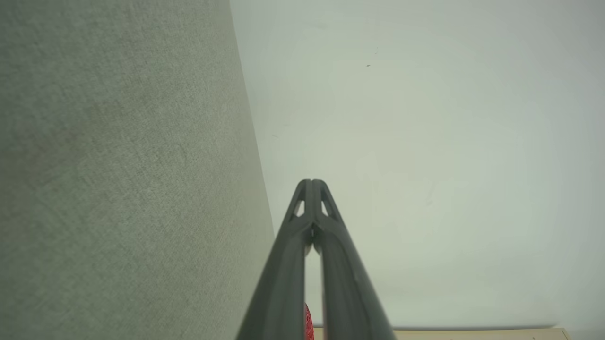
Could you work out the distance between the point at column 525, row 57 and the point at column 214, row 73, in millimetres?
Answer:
I'd say 672 mm.
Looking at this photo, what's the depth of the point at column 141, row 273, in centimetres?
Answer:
Roughly 15.9 cm.
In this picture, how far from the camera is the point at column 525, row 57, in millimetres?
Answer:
Roughly 502 mm.
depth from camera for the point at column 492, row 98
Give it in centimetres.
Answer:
Looks like 56.0 cm.
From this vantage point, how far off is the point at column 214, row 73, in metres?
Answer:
Looks like 0.262 m.
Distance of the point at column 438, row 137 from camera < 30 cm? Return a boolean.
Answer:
false
